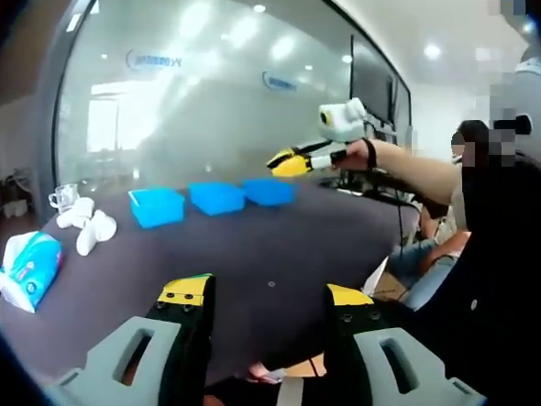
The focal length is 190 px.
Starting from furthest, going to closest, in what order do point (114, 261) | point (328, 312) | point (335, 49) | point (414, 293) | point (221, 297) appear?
point (335, 49), point (414, 293), point (114, 261), point (221, 297), point (328, 312)

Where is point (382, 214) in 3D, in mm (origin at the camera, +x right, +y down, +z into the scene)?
(357, 40, 546)

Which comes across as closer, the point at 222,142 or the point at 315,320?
the point at 315,320

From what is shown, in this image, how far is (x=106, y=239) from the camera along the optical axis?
0.28 metres

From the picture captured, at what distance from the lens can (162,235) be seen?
1.161ft

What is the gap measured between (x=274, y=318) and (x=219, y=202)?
0.35m

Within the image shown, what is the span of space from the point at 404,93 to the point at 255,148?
3.04 metres

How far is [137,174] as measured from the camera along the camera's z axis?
0.62 m

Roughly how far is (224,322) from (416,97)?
12.520 feet

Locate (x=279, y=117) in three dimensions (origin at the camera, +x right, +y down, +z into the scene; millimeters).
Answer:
(45, -440, 937)

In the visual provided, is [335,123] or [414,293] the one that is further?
[414,293]

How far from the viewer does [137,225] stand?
0.38m

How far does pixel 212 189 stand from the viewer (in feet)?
2.02

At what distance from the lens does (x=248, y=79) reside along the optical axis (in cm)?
77.0

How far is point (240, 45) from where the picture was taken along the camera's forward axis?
0.68 meters

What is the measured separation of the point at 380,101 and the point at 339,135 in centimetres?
89.6

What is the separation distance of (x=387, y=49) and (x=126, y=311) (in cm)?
286.8

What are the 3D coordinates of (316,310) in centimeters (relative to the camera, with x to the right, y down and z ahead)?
(5.4, 12.6, 19.8)

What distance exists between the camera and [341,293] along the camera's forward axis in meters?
0.09

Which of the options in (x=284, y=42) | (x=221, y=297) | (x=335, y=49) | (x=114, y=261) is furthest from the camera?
(x=335, y=49)

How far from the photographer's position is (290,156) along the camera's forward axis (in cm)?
35.2

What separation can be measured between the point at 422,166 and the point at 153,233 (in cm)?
55.8

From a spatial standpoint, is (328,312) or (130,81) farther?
(130,81)
